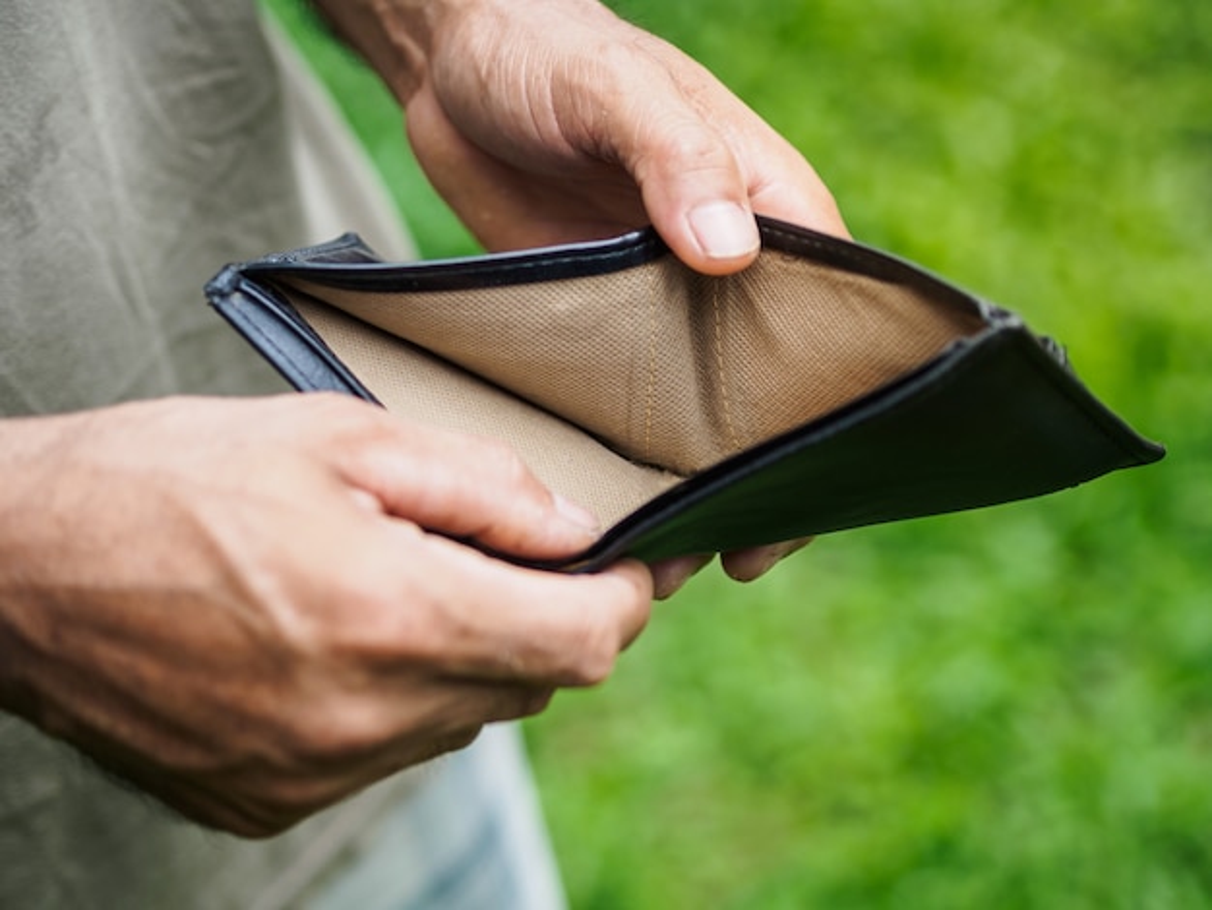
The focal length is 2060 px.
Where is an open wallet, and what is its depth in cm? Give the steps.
Position in the image: (696, 382)
Edge pixels: (208, 297), (1160, 452)
Size in the image = sqrt((1160 - 208)**2 + (452 - 297)**2) = 965 px
Physical size ~ 19.0 cm
Depth = focal length * physical size / size in the image = 2060 * 19.0 / 965 = 40.6 cm
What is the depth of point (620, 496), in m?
0.428
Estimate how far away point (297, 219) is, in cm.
51.0
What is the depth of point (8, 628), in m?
0.347
